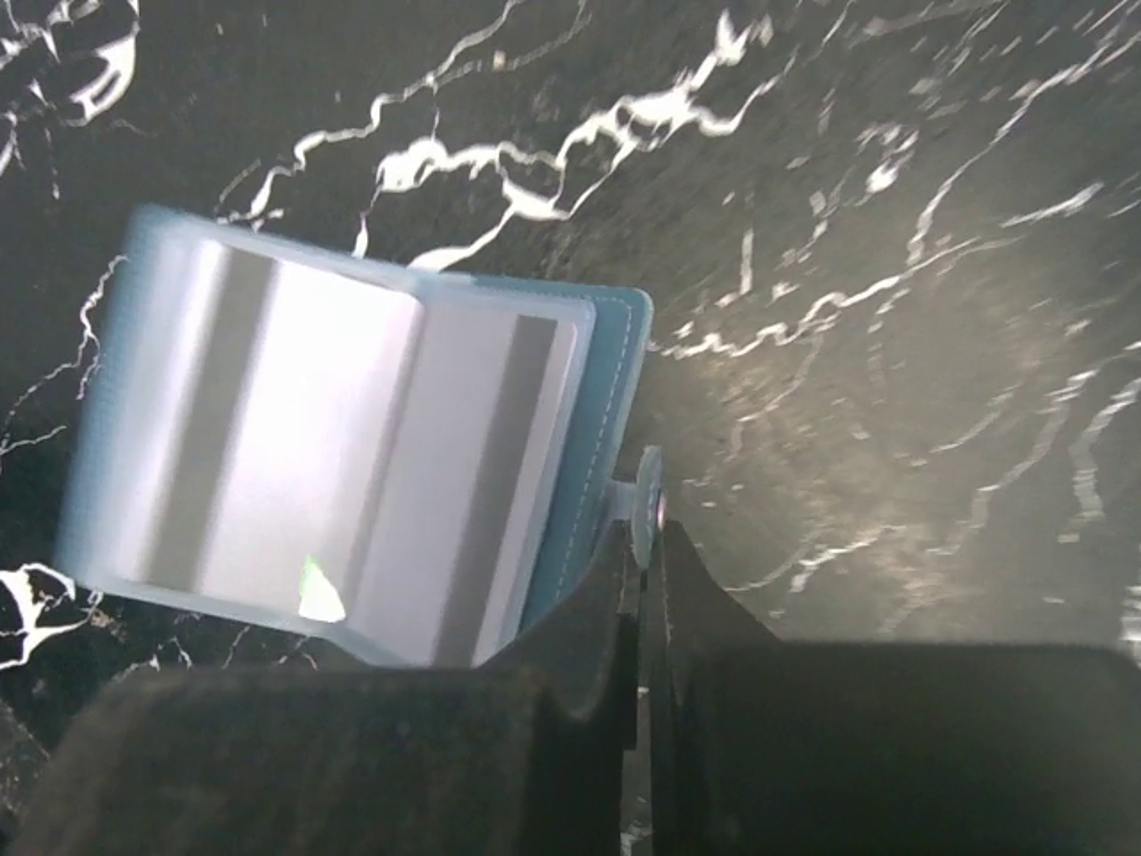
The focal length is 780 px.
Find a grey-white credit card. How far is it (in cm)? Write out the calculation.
Location: (327, 414)
Edges: (277, 626), (359, 281)
Size in pixels = √((359 - 277)² + (626 - 281)²) = 355 px
Actual size ≈ 9.2 cm
Depth = focal length · actual size / size in pixels = 780 · 9.2 / 355 = 20.2 cm
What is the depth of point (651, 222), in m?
0.215
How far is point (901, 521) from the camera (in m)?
0.216
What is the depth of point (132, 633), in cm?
21.4
